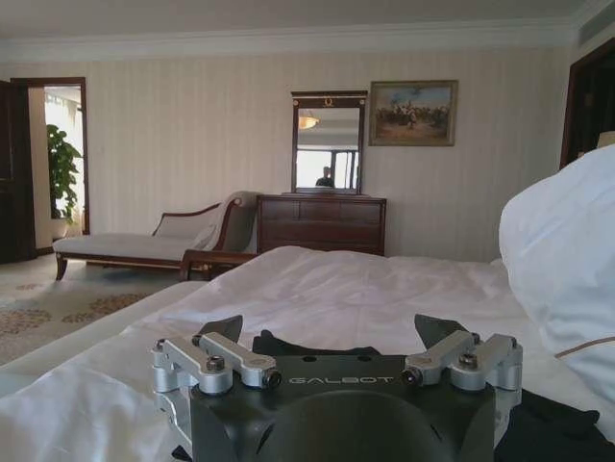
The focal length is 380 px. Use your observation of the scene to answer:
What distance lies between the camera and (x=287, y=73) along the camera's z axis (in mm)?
3583

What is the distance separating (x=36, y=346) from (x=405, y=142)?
123.00 inches

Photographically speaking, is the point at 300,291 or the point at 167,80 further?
the point at 167,80

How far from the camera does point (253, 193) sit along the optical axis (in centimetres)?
328.2

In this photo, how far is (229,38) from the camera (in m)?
3.621

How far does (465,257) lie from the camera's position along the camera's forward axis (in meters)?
3.510

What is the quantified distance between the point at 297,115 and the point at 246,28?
926mm

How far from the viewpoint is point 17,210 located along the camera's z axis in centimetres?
399.3

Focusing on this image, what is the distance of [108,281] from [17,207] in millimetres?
1594

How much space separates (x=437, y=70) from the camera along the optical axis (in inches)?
133.36

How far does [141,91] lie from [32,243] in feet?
6.825

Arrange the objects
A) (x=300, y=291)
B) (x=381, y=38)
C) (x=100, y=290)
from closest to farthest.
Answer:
1. (x=300, y=291)
2. (x=100, y=290)
3. (x=381, y=38)

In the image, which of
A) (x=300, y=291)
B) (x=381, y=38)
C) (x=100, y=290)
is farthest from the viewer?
(x=381, y=38)

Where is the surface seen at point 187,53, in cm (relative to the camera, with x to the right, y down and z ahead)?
(-118.5, -178.4, 369.4)

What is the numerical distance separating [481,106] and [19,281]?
431.5cm

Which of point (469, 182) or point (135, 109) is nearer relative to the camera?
point (469, 182)

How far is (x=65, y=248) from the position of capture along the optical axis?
3.353m

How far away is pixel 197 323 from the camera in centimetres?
84.4

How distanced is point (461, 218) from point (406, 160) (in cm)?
73.7

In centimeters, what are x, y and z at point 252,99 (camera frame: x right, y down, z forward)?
(-54.7, -131.3, 365.3)

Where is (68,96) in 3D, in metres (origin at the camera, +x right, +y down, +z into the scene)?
(-2.756, -1.596, 4.324)

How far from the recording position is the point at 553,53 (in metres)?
3.231

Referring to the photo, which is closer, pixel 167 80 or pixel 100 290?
pixel 100 290
